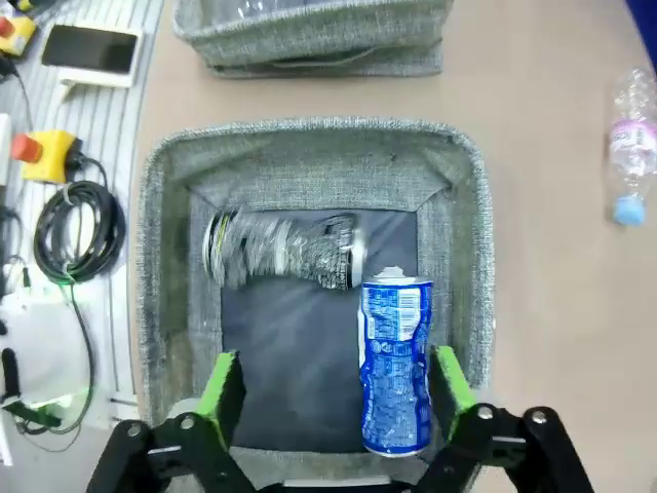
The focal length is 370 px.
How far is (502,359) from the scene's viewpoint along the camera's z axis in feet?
0.931

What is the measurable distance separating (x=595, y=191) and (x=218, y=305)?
36.3cm

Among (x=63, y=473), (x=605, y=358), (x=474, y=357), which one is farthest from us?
(x=63, y=473)

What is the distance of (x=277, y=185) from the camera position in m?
0.291

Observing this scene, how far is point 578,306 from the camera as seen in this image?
282 millimetres

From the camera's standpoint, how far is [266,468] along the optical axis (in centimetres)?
25.7

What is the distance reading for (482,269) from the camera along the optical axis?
0.211 metres

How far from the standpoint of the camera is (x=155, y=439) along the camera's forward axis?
3.38 inches

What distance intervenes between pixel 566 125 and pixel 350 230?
24.0cm

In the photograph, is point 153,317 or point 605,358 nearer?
point 153,317

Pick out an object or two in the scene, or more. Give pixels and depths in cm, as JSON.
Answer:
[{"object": "crushed dark can", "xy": [282, 251], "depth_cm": 28.1}]

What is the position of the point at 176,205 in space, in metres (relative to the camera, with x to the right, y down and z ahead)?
(-0.115, -0.037, 0.261)

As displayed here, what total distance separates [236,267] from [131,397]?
301 millimetres

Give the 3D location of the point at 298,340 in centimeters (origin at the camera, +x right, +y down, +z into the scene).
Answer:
(-2.4, 6.8, 29.0)

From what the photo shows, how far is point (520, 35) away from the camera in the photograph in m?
0.299

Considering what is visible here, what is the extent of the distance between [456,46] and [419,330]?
266 millimetres

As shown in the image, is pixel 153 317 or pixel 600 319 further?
pixel 600 319

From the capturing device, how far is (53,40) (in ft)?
1.180
